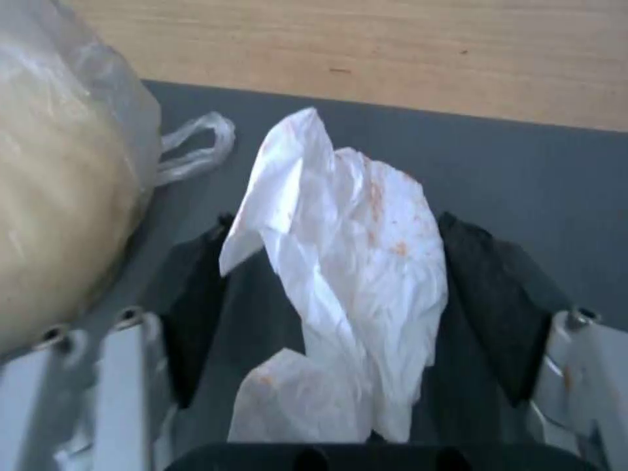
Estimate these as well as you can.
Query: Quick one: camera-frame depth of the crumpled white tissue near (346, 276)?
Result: Approximately 10.5 centimetres
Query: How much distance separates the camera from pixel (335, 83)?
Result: Approximately 17.1 centimetres
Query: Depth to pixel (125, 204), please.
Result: Approximately 12.2 centimetres
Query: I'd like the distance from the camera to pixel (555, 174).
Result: Approximately 14.0 centimetres
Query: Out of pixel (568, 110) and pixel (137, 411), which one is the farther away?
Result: Pixel (568, 110)
